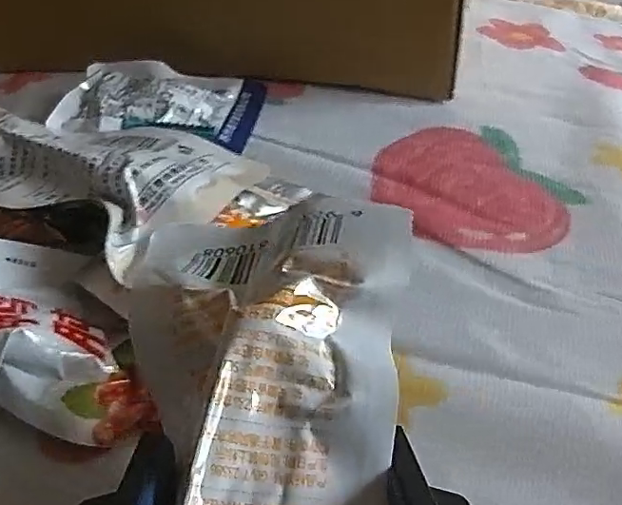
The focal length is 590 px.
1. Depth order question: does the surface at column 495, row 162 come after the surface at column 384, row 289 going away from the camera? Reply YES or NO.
YES.
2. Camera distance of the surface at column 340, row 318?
4.2 inches.
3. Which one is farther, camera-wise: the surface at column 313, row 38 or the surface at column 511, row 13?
The surface at column 511, row 13.
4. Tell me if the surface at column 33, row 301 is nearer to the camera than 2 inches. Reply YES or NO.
NO.
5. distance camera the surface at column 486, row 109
9.7 inches.
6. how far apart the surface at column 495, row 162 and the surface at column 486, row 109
1.7 inches.
